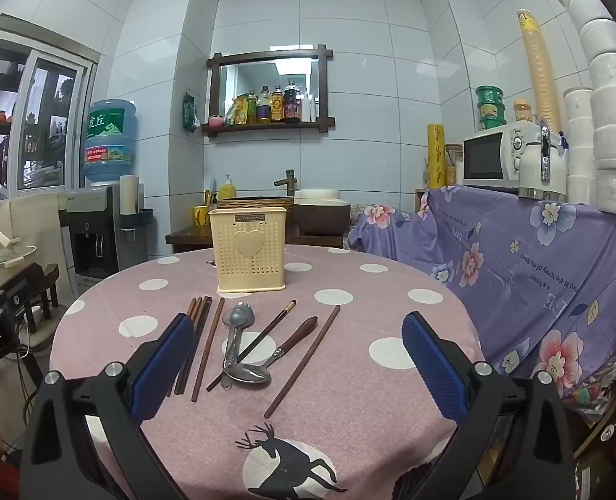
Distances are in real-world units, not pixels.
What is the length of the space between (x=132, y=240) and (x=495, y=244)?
57.05 inches

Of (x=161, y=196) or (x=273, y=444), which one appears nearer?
(x=273, y=444)

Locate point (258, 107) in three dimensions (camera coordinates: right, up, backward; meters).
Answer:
(-0.272, 0.798, -1.267)

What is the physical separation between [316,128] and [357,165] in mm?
320

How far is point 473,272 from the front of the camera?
75.1 cm

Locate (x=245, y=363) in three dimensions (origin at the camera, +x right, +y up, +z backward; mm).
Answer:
(-68, -125, -258)

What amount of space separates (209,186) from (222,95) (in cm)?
59.0

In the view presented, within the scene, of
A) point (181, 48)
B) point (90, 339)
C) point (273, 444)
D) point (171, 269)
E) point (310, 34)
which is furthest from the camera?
point (310, 34)

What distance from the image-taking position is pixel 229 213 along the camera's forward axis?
44.0 centimetres

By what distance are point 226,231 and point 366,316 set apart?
281 mm

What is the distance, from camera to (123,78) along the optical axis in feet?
2.979

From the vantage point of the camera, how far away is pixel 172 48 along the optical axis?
87.9cm

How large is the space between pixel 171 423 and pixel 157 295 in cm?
32.8

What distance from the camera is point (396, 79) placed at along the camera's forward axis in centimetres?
126.6

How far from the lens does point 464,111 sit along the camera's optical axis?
104.5 cm

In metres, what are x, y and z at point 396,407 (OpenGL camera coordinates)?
(0.085, -0.151, -0.203)

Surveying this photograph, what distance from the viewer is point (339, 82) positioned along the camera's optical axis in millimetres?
1289

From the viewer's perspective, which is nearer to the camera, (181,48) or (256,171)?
(181,48)

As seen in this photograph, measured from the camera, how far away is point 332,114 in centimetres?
134.3

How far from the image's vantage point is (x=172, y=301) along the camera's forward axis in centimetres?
42.2

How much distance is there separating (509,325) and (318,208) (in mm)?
779

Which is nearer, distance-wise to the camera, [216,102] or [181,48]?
[181,48]

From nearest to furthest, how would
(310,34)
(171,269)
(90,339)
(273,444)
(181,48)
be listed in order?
1. (273,444)
2. (90,339)
3. (171,269)
4. (181,48)
5. (310,34)
